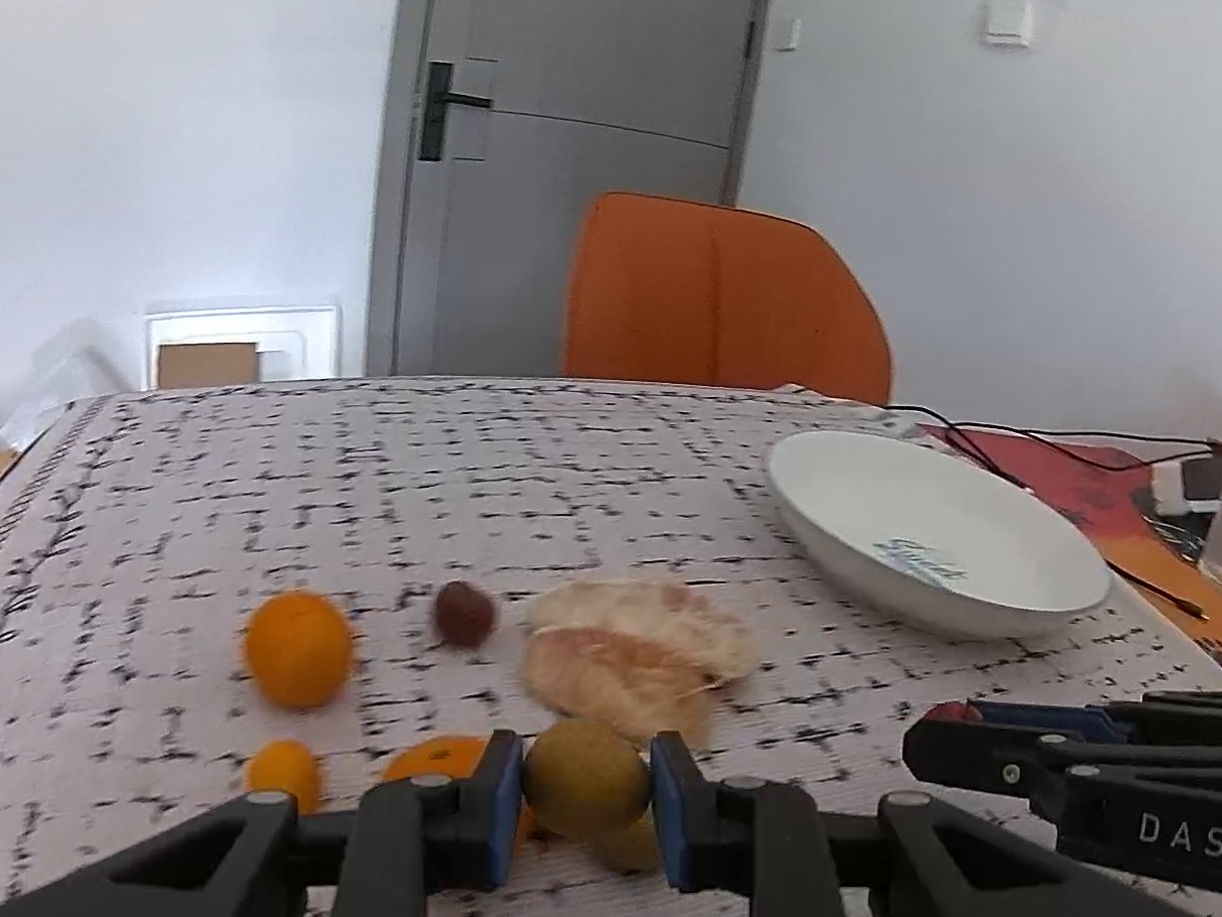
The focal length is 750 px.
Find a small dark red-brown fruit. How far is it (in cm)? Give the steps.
Position in the image: (466, 614)
Edges: (464, 582), (464, 647)
Size in pixels = 647 - 582 = 65 px
Actual size: about 2.4 cm
Distance = focal length * actual size / size in pixels = 750 * 2.4 / 65 = 27.7 cm
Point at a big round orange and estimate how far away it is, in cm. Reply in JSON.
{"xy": [298, 637], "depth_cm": 22.5}
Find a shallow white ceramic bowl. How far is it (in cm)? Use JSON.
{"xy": [909, 528], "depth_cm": 41.8}
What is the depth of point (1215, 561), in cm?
47.5
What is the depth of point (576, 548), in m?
0.35
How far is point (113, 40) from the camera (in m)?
1.07
